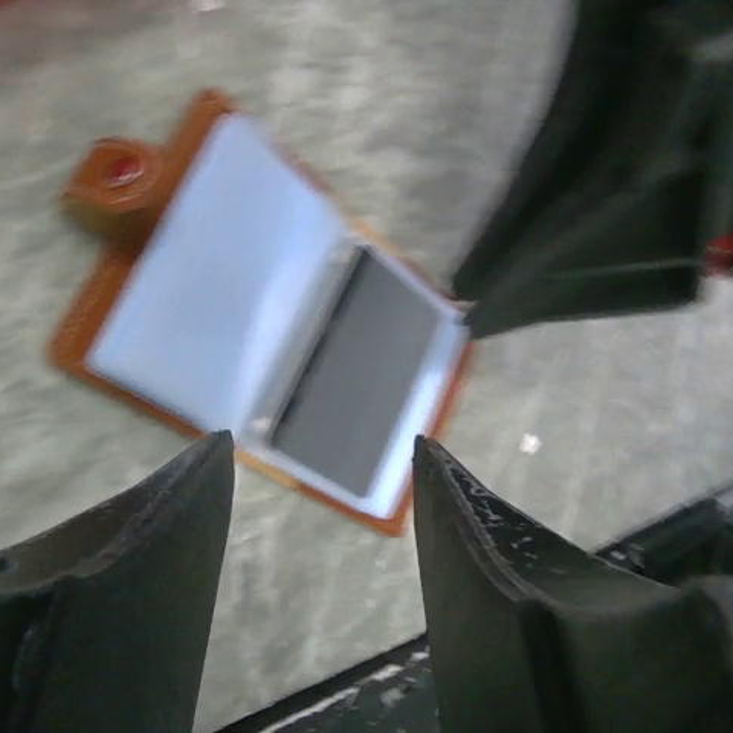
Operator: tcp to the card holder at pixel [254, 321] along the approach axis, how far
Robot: 75 mm
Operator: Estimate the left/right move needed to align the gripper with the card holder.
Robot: Left 27 mm
